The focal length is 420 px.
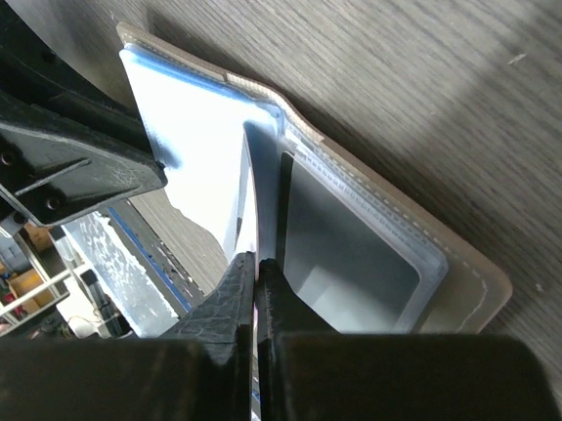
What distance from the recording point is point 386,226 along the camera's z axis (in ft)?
0.38

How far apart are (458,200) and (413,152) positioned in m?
0.01

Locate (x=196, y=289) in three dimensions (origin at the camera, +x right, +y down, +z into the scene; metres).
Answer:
(-0.065, 0.061, 0.322)

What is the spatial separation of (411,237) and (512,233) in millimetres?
23

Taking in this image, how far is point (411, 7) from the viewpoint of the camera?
8.5 centimetres

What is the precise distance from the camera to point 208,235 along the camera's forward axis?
0.790ft

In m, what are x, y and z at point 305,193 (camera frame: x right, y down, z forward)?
(0.008, -0.005, 0.134)

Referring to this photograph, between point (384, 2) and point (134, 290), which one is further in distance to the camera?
point (134, 290)

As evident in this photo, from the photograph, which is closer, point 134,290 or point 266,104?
point 266,104

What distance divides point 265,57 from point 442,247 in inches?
2.87

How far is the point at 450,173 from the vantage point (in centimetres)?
9.9

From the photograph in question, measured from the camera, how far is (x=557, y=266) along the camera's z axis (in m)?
0.09

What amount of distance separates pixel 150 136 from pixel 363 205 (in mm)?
109

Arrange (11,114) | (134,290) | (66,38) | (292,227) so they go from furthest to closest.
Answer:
(134,290)
(66,38)
(11,114)
(292,227)

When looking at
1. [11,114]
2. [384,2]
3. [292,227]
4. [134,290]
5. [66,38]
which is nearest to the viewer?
[384,2]

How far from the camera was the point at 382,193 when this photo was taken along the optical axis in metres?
0.11

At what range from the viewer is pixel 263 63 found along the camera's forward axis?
127 millimetres

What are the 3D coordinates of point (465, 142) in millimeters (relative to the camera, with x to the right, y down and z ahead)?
(40, -15, 92)

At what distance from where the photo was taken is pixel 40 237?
11.864ft

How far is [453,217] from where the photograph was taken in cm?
10.5

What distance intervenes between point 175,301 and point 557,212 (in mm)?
339

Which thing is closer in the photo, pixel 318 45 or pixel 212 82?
pixel 318 45

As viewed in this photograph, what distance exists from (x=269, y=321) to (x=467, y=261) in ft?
0.16
